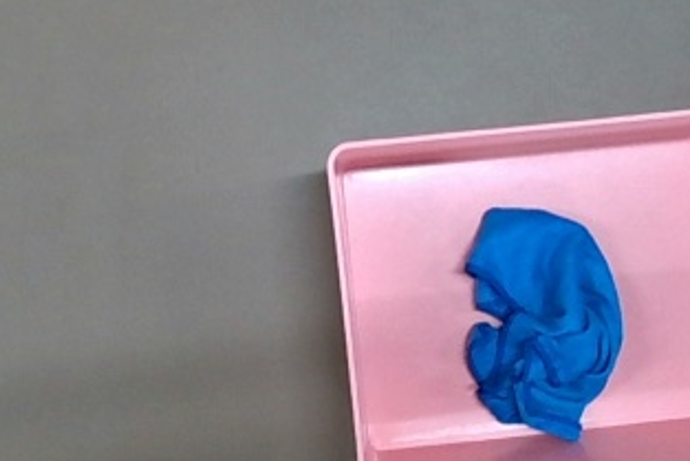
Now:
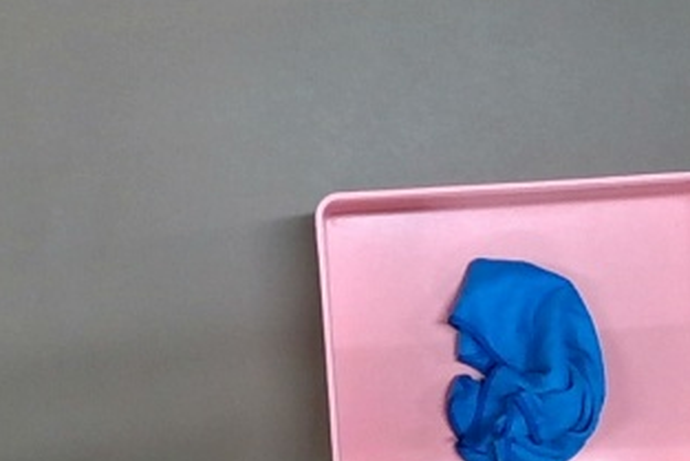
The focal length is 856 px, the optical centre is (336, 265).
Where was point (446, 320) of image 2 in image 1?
[463, 269]
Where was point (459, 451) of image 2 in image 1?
[480, 397]
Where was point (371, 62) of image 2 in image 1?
[380, 19]
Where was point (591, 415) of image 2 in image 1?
[609, 357]
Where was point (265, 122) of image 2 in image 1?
[279, 82]
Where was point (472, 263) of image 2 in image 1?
[488, 212]
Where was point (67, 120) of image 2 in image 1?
[89, 88]
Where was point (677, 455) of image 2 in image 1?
out of view
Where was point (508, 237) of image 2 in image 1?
[522, 185]
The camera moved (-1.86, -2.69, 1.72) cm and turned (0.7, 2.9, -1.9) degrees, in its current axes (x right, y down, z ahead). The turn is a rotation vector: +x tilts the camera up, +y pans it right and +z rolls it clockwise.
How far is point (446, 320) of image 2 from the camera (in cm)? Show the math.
Match in image 1: (463, 269)
Lens distortion: small
With the camera's turn undone = (463, 269) rotated by (-0.7, -2.9, 1.9) degrees = (419, 283)
Shift in y = 283 - 320 = -37 px
Pixels from centre = 283 - 265 = 18 px
Depth = (focal length * move down - pixels from centre * move ahead) / shift = (856 * (-2.69) - 18 * 1.72) / (-37) = (-2302.64 - 30.96) / (-37) = -2333.6 / (-37) = 63.1 cm
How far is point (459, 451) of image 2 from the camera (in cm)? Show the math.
Match in image 1: (480, 397)
Lens distortion: small
With the camera's turn undone = (480, 397) rotated by (-0.7, -2.9, 1.9) degrees = (431, 411)
Shift in y = 411 - 451 = -40 px
Pixels from centre = 411 - 265 = 146 px
Depth = (focal length * move down - pixels from centre * move ahead) / shift = (856 * (-2.69) - 146 * 1.72) / (-40) = (-2302.64 - 251.12) / (-40) = -2553.76 / (-40) = 63.8 cm
